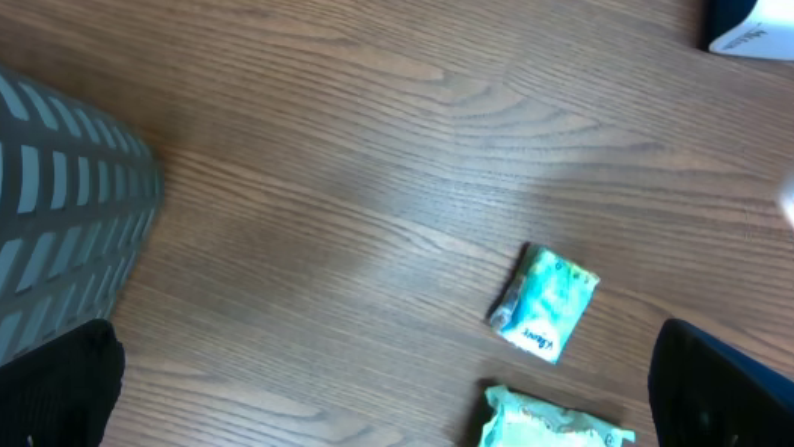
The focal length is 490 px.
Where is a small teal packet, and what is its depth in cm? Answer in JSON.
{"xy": [533, 319], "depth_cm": 35.5}
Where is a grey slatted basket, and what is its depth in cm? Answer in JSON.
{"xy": [11, 240], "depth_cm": 17.7}
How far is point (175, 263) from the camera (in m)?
0.382
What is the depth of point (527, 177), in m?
0.388
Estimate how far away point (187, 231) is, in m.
0.382
